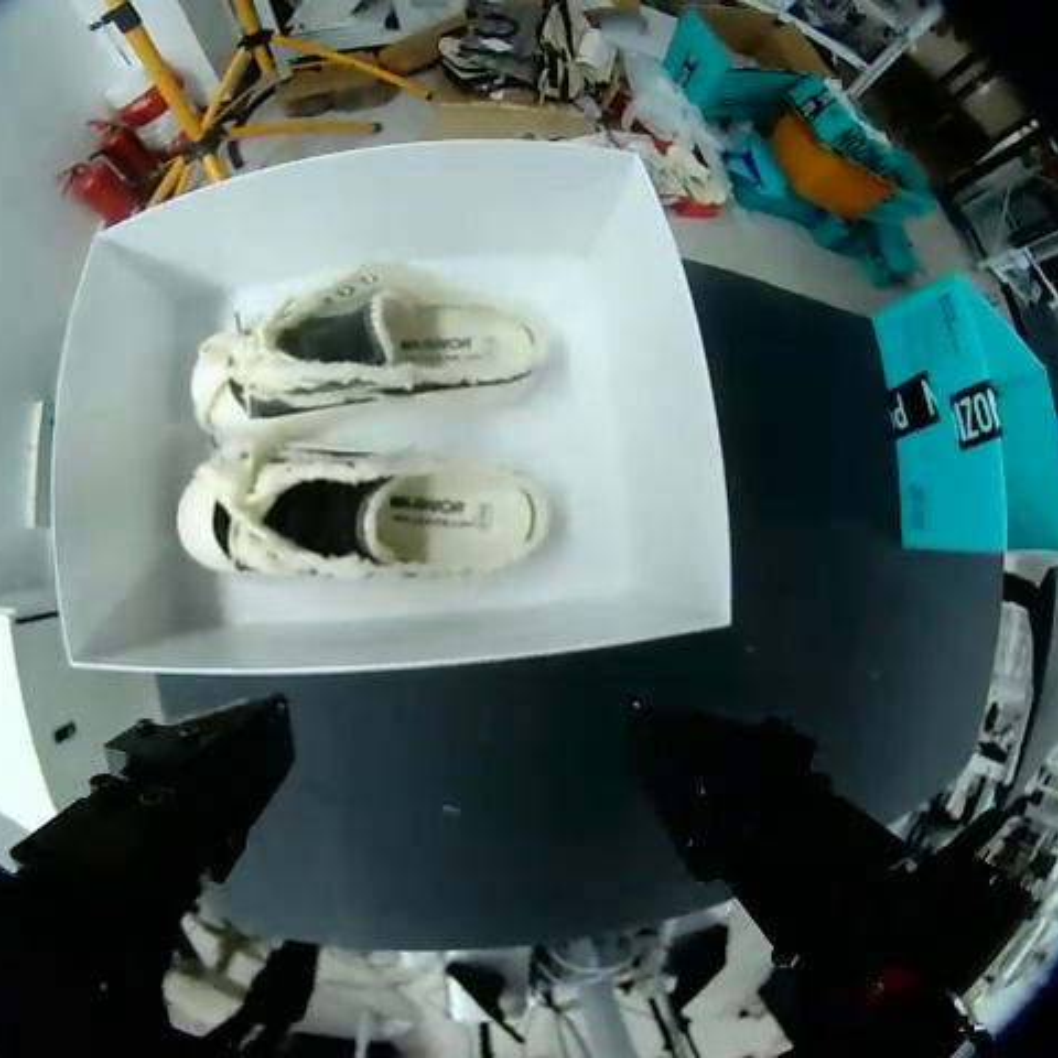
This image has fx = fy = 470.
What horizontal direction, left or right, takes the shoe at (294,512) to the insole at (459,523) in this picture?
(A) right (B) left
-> (A)
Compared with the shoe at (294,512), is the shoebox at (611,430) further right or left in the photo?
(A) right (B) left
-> (A)
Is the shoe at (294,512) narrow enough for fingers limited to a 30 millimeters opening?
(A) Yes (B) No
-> (B)
